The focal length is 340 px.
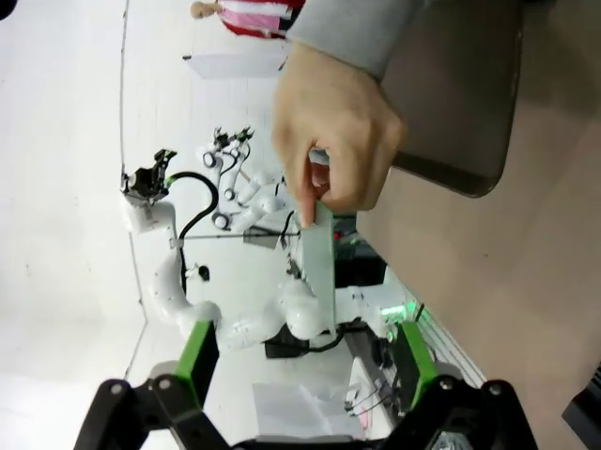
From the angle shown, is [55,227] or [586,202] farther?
[55,227]

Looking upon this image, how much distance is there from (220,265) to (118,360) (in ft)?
4.920

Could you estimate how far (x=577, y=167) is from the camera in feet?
0.985

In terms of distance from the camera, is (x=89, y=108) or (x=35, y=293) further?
(x=35, y=293)

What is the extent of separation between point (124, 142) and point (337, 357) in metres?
3.104

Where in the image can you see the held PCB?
(324, 272)

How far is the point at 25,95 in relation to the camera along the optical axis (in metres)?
2.390

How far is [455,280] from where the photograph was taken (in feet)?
1.896

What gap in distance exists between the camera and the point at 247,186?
8.961ft

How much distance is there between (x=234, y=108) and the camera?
9.838ft

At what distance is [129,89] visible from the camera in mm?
2682

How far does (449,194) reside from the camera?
0.597 metres

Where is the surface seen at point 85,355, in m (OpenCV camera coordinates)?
(-2.266, 1.296, 2.876)

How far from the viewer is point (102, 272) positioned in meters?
3.177

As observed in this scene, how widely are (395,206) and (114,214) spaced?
303.3 centimetres

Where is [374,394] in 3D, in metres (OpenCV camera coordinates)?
(0.284, 0.624, 1.178)

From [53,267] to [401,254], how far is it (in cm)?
374.0

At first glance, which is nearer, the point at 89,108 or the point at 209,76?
the point at 209,76
